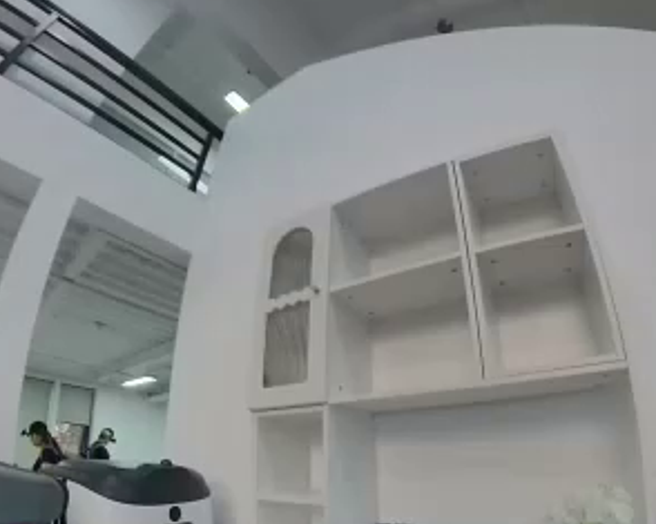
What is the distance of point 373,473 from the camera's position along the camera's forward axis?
0.867m

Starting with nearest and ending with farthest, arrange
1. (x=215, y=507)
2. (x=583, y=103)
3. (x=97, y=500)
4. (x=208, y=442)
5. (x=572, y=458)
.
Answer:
(x=572, y=458), (x=97, y=500), (x=583, y=103), (x=215, y=507), (x=208, y=442)

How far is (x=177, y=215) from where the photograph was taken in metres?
2.348

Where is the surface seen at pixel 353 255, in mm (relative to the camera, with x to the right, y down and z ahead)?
(85, -24, 1171)

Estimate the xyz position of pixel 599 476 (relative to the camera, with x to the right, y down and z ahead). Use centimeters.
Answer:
(64.3, 47.8, 52.5)

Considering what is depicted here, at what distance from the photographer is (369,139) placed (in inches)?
64.27

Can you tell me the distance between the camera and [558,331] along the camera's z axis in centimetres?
75.7

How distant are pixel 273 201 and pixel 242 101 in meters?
3.408

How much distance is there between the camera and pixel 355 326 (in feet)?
3.415

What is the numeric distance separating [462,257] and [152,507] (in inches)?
47.69

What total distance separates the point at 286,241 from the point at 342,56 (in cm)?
181.2

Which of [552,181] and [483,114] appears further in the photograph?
[483,114]

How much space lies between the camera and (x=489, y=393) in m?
0.671

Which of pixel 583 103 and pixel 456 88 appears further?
pixel 456 88

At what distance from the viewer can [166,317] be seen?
3620 mm

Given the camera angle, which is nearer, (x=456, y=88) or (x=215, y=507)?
(x=215, y=507)

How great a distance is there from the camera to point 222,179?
252.4 cm

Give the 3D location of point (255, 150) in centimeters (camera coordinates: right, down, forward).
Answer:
(-49.2, -75.8, 238.8)

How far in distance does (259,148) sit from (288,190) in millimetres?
688

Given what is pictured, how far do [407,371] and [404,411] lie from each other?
126 millimetres

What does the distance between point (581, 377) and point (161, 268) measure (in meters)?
2.998

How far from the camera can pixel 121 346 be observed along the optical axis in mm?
4433

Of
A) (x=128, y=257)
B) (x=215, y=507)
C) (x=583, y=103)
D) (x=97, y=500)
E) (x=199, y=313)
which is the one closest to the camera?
(x=97, y=500)
